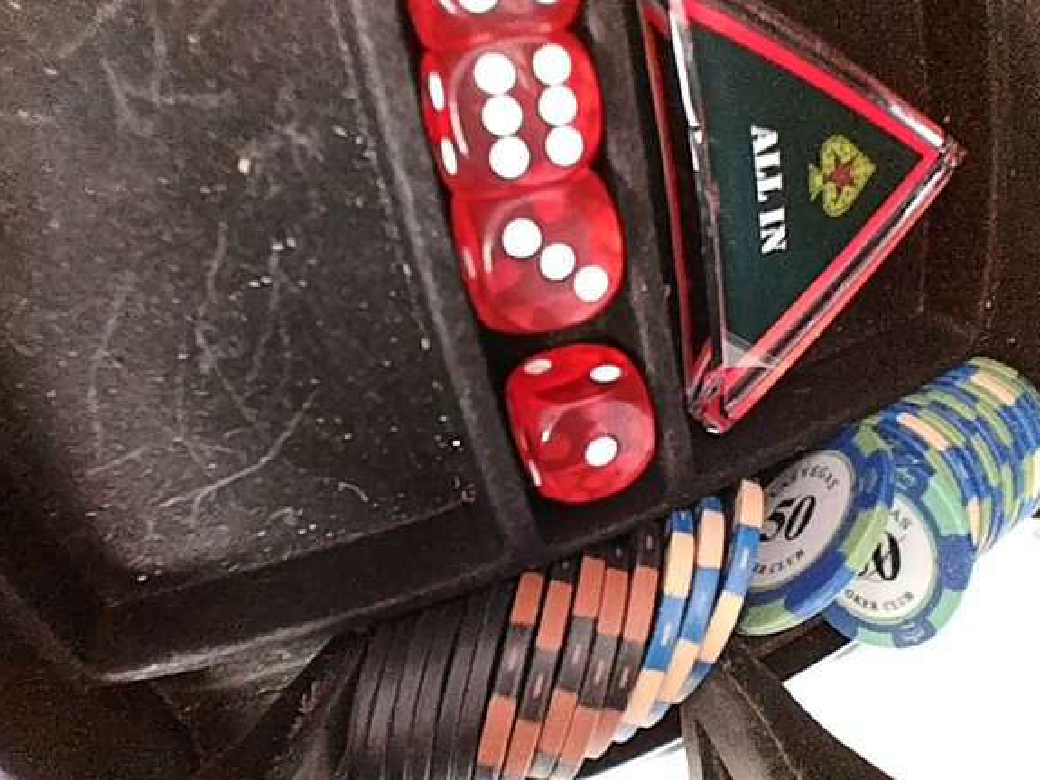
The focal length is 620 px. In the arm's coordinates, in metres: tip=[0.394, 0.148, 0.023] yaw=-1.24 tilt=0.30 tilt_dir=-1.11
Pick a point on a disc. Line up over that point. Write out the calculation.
Disc: at (829, 504)
Going straight down, the gripper lands at: (507, 607)
Gap right in the image ~ 0.049 m
Gap up in the image ~ 0.025 m
Image right, in the arm's axes = (cos(yaw), sin(yaw)) = (cos(-1.24), sin(-1.24)) = (0.325, -0.946)
Image up, in the arm's axes = (-sin(yaw), cos(yaw)) = (0.946, 0.325)
Move = gap right * image right + gap up * image up = 0.049 * (0.325, -0.946) + 0.025 * (0.946, 0.325) = (0.040, -0.038) m
Target = tip + move = (0.394, 0.148) + (0.040, -0.038) = (0.434, 0.110) m
Length of the move = sqrt(0.040**2 + (-0.038)**2) = 0.055 m
Already lined up (within 0.02 m)? 0.055 >= 0.02, so no
